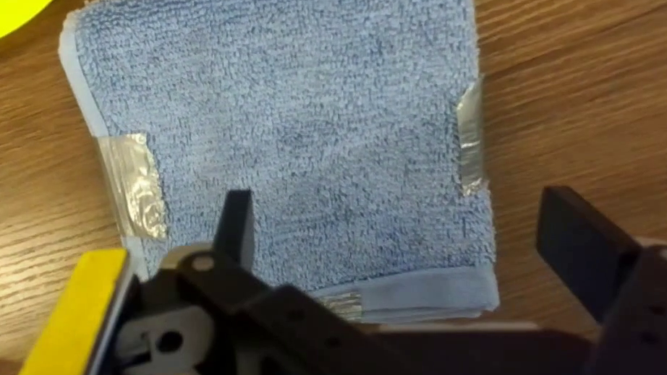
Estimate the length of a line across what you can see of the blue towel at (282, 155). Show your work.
Actual size: about 16.7 cm
Endpoints: (109, 181), (480, 126)
Size in the image = sqrt((480 - 109)^2 + (181 - 126)^2) = 375 px
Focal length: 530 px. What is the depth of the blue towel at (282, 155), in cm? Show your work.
Depth = focal length * actual size / size in the image = 530 * 16.7 / 375 = 23.6 cm
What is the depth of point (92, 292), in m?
0.101
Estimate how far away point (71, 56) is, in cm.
22.3
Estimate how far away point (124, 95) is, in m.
0.228
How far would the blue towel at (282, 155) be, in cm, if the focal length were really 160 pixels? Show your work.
Depth = focal length * actual size / size in the image = 160 * 16.7 / 375 = 7.1 cm
